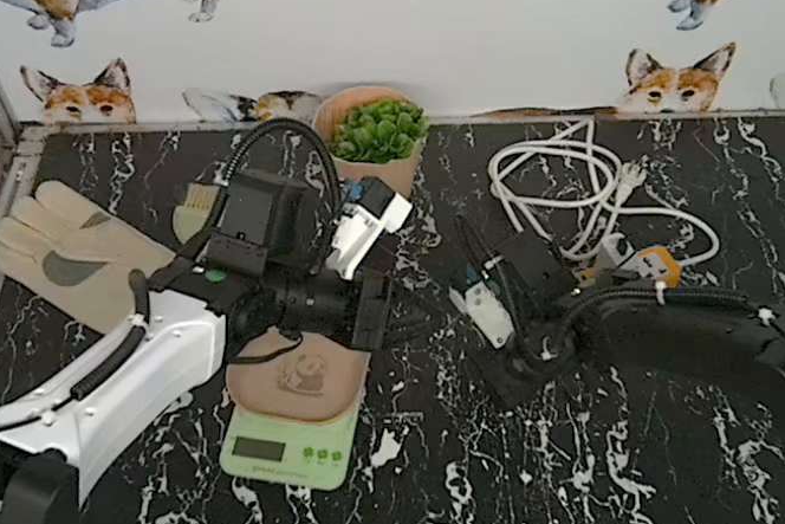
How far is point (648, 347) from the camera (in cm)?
65.4
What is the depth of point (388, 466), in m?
0.922
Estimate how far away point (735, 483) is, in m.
0.908
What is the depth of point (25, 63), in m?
1.195
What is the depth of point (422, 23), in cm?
115.0
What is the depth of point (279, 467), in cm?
90.1
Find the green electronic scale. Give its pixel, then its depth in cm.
(255, 447), 91.4 cm
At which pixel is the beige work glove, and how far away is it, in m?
(63, 247), 1.090 m
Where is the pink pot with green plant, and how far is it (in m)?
(371, 130), 1.044 m
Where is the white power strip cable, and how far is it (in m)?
(568, 187), 1.173 m
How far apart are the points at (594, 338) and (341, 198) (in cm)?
24.5
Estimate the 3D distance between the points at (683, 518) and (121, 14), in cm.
88.1
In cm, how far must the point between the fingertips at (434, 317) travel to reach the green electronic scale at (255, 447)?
25.3
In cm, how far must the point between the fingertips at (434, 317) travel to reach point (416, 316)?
2.0
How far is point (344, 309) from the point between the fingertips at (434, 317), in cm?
10.3
